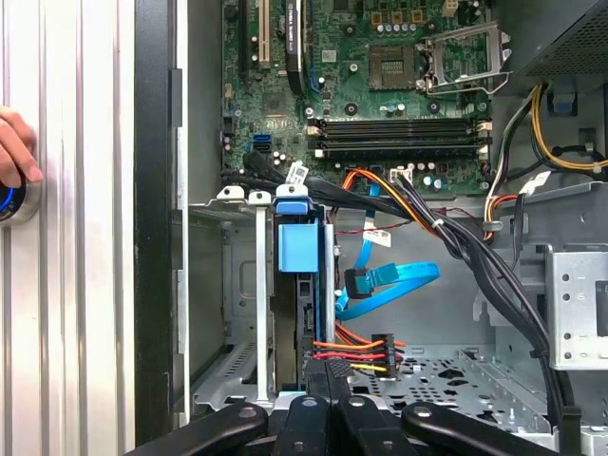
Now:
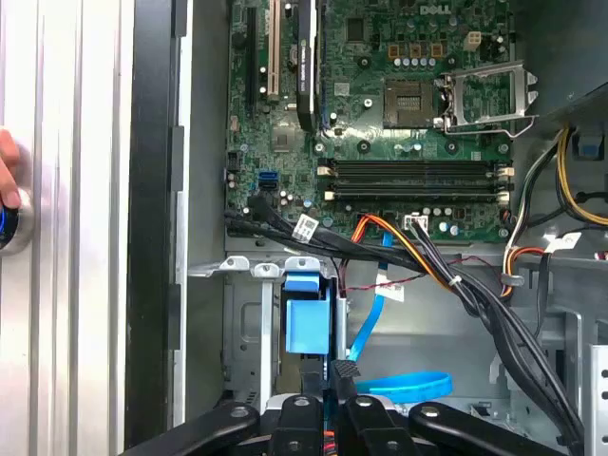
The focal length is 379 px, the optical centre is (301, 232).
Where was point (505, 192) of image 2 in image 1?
[484, 145]
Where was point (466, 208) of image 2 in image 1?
[449, 163]
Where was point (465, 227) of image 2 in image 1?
[449, 181]
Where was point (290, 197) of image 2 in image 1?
[282, 157]
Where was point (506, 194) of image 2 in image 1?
[485, 147]
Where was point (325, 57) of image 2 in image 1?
[312, 24]
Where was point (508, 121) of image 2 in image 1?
[485, 78]
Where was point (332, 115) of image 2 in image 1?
[321, 79]
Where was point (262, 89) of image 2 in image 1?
[254, 57]
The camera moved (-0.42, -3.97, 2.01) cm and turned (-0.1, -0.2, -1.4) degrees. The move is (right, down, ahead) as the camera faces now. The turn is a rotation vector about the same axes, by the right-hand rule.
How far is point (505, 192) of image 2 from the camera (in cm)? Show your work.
Match in image 1: (484, 145)
Lens distortion: small
Corrected for the turn = (484, 145) rotated by (0.1, 0.2, 1.4) degrees = (488, 149)
Shift in y = 149 - 192 = -43 px
Pixels from centre = 149 - 232 = -83 px
Depth = (focal length * move down - pixels from centre * move ahead) / shift = (379 * (-3.97) - (-83) * 2.01) / (-43) = (-1504.63 - (-166.83)) / (-43) = -1337.8 / (-43) = 31.1 cm
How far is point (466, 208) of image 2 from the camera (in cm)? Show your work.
Match in image 1: (449, 163)
Lens distortion: small
Corrected for the turn = (449, 163) rotated by (0.1, 0.2, 1.4) degrees = (452, 166)
Shift in y = 166 - 208 = -42 px
Pixels from centre = 166 - 232 = -66 px
Depth = (focal length * move down - pixels from centre * move ahead) / shift = (379 * (-3.97) - (-66) * 2.01) / (-42) = (-1504.63 - (-132.66)) / (-42) = -1371.97 / (-42) = 32.7 cm
